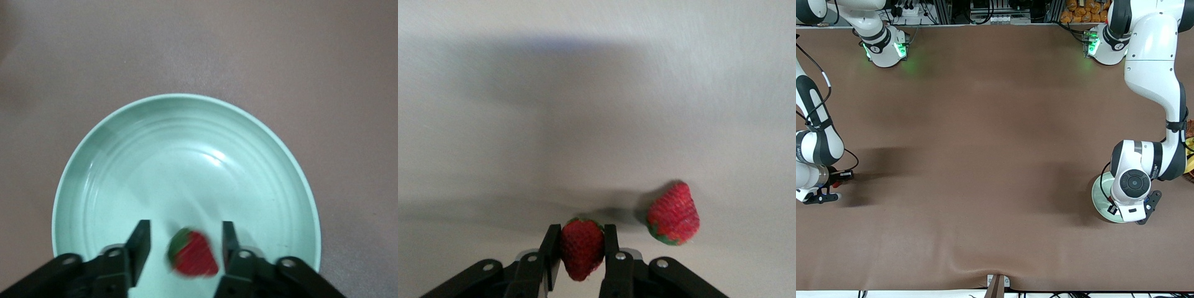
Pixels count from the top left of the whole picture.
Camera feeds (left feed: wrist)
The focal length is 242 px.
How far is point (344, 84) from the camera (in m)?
0.177
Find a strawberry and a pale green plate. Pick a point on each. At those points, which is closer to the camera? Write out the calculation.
Strawberry: pixel (194, 253), depth ≈ 16.8 cm
Pale green plate: pixel (186, 155), depth ≈ 19.5 cm
Depths: 16.8 < 19.5
Closer: strawberry
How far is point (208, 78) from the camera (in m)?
0.199
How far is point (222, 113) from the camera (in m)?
0.178
